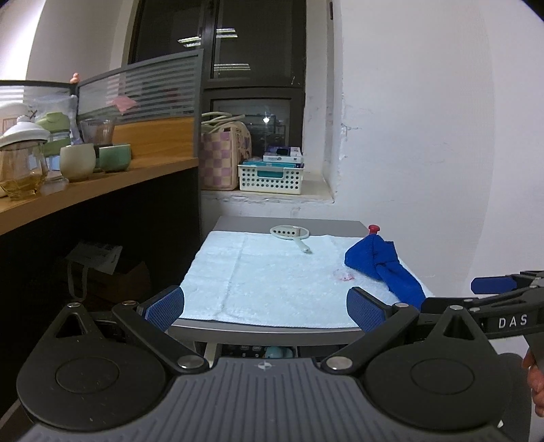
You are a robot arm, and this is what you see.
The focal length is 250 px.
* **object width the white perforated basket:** 0.08 meters
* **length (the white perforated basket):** 0.19 meters
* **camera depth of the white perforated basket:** 0.76 meters
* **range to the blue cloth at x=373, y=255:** 0.39 meters
